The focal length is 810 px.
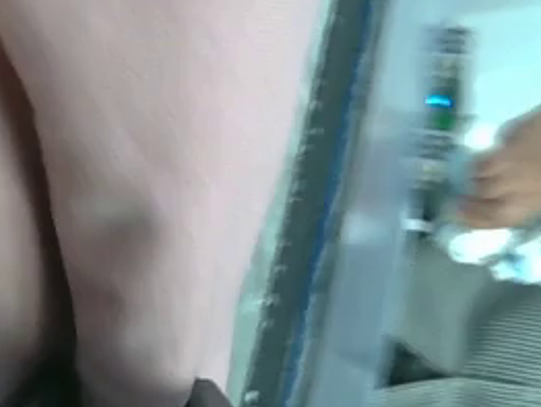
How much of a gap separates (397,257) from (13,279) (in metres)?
0.760

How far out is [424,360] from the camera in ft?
3.716

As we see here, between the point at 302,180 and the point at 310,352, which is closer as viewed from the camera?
the point at 302,180

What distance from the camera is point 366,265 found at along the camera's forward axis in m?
0.622

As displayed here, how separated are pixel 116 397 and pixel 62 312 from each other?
0.057 ft

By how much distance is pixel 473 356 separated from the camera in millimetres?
1114

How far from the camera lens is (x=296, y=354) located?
41.0 centimetres

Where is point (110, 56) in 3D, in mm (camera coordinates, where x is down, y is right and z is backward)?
(-21, -23, -115)

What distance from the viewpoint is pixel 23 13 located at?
11.0cm

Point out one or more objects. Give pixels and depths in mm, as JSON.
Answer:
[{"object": "pink fabric", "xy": [118, 397], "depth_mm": 129}]

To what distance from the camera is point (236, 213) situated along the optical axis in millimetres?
137

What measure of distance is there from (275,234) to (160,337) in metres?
0.228

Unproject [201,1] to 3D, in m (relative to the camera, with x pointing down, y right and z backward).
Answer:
(-0.029, -0.010, -0.119)

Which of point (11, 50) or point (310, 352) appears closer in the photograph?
point (11, 50)

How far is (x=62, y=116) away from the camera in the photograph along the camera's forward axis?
0.379 feet

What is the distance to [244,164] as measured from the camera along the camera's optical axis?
0.135 meters
